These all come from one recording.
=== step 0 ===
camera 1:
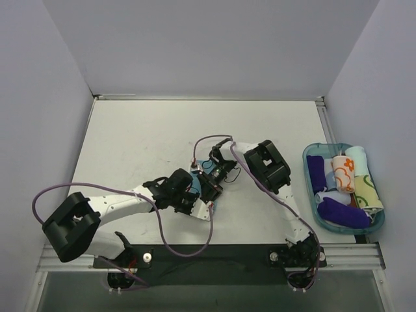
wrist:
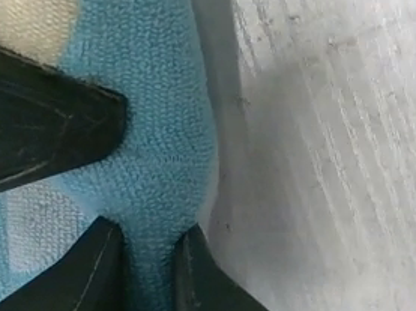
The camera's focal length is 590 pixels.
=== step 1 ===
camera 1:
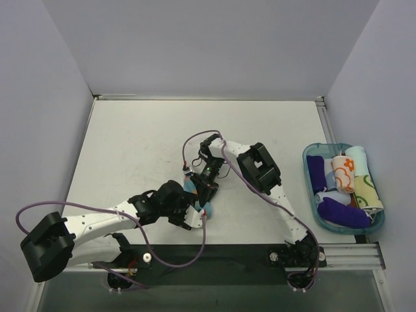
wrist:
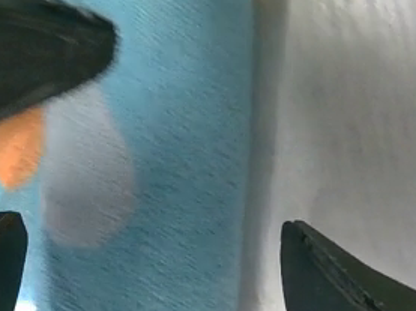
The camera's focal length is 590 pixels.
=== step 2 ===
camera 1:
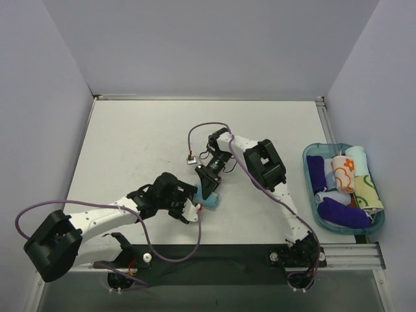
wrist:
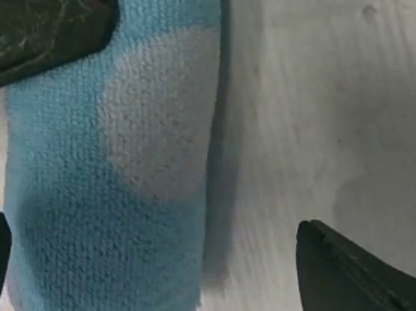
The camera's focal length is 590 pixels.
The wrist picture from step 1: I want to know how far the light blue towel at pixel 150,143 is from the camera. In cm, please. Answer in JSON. {"value_cm": 14.8}
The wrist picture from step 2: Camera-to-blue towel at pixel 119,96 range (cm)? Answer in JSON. {"value_cm": 14.5}
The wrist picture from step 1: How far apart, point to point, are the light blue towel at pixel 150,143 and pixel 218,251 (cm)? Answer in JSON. {"value_cm": 3.5}
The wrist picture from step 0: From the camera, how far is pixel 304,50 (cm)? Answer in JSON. {"value_cm": 14.9}
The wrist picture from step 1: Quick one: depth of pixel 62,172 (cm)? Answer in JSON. {"value_cm": 15.5}
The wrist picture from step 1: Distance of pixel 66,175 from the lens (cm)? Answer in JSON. {"value_cm": 15.5}
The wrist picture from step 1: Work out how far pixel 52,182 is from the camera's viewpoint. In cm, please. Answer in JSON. {"value_cm": 15.7}
